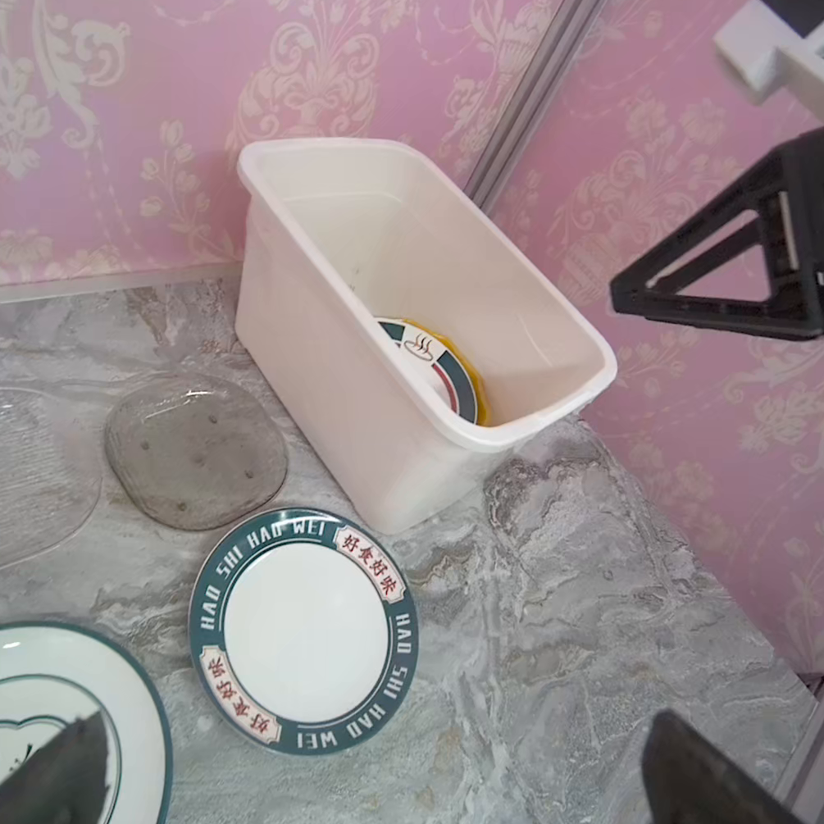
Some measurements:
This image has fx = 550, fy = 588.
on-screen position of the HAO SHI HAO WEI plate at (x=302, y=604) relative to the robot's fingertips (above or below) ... above
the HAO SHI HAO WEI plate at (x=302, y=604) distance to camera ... 445 mm
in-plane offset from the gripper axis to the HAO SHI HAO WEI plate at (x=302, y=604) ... 59 mm left and 230 mm down
